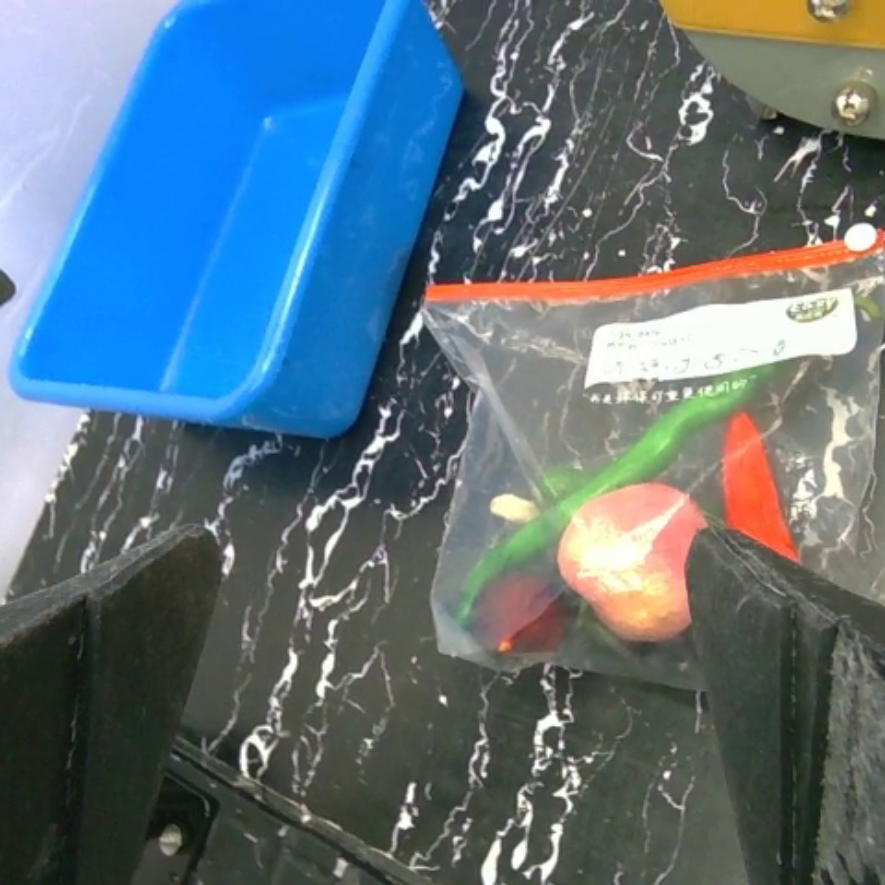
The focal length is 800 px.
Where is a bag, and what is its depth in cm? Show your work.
Position in the image: (675, 386)
Opposite edges: (461, 466), (872, 453)
Apparent size = √((872 − 461)² + (466 − 453)²) = 411 px
True size ≈ 24.5 cm
Distance from the camera = focal length × true size / apparent size = 800 × 24.5 / 411 = 47.7 cm
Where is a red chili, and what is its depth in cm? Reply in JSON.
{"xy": [751, 496], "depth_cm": 41.9}
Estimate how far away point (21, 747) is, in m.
0.083
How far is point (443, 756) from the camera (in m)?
0.479
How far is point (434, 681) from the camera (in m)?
0.500
